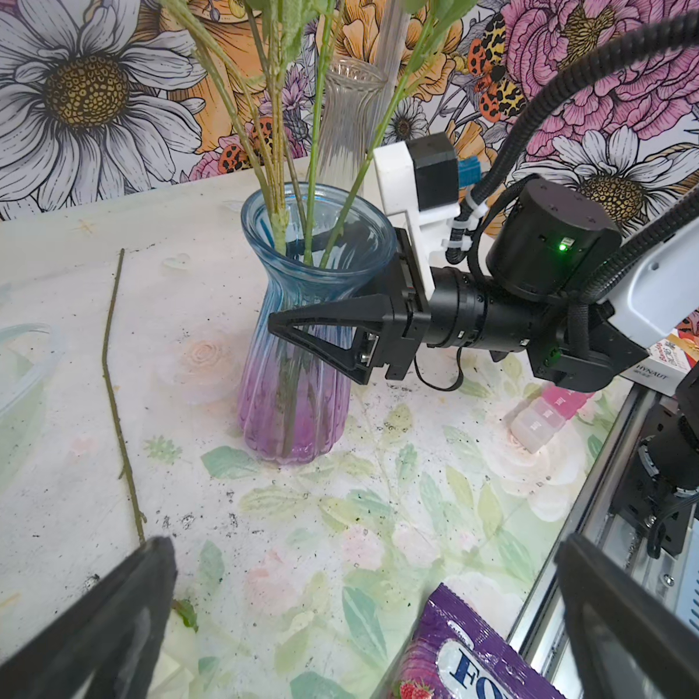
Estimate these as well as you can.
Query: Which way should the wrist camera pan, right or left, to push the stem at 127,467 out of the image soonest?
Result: right
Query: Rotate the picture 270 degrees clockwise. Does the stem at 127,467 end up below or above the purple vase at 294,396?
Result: below
